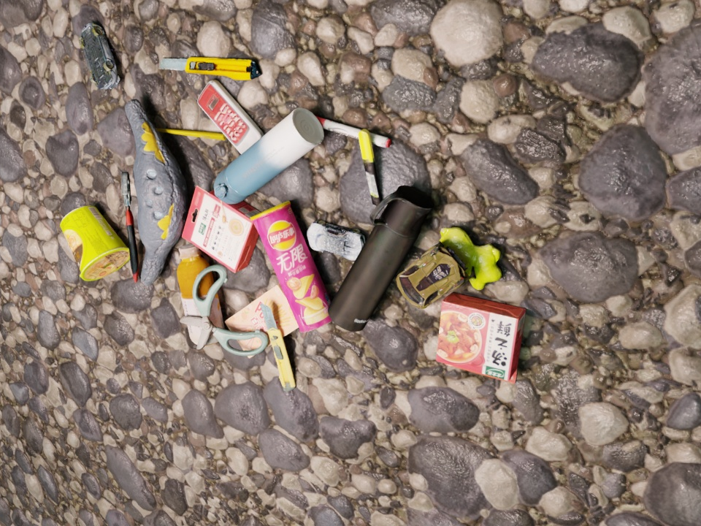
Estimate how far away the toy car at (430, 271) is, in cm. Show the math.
Edges: (403, 297), (457, 257)
True size across the line of sight ≈ 9.9 cm
Size in the image = √((457 - 403)² + (297 - 257)²) = 67 px
Focal length ≈ 670 px
Depth = focal length · true size / size in the image = 670 · 9.9 / 67 = 99.0 cm
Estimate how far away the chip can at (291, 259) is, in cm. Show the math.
Edges: (269, 208), (319, 327)
True size across the line of sight ≈ 21.4 cm
Size in the image = √((319 - 269)² + (327 - 208)²) = 129 px
Depth = focal length · true size / size in the image = 670 · 21.4 / 129 = 111.1 cm
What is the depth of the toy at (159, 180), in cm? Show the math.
Edges: (135, 99), (152, 284)
True size across the line of sight ≈ 33.7 cm
Size in the image = √((152 - 135)² + (284 - 99)²) = 186 px
Depth = focal length · true size / size in the image = 670 · 33.7 / 186 = 121.4 cm
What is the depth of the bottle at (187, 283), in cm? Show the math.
Edges: (187, 243), (205, 344)
True size across the line of sight ≈ 19.3 cm
Size in the image = √((205 - 187)² + (344 - 243)²) = 103 px
Depth = focal length · true size / size in the image = 670 · 19.3 / 103 = 125.5 cm
